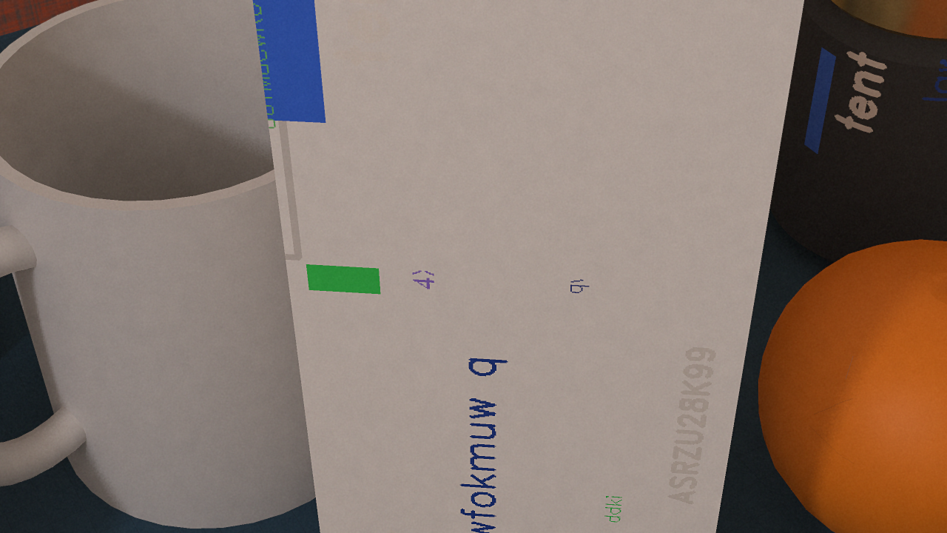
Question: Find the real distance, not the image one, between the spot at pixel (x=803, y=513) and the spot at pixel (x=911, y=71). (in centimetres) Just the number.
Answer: 11.4

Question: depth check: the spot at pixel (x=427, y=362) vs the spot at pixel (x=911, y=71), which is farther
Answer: spot at pixel (x=911, y=71)

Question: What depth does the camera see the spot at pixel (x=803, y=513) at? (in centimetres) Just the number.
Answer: 35.2

